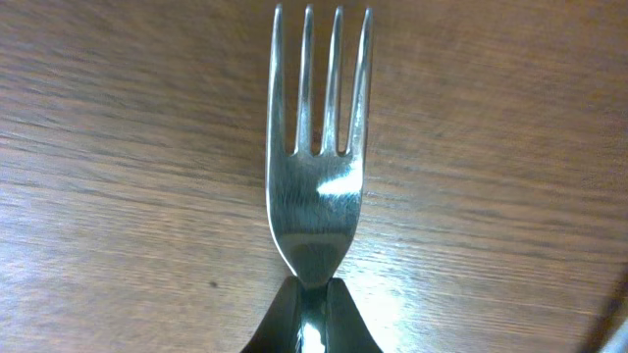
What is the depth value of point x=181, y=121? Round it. 10 centimetres.
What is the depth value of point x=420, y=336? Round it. 13 centimetres.
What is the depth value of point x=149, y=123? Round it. 10 centimetres.
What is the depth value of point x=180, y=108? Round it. 10 centimetres.
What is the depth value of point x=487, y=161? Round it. 11 centimetres.
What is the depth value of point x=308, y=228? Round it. 9 centimetres.
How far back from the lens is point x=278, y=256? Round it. 12 centimetres.
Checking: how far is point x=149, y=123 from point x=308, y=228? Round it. 6 centimetres.
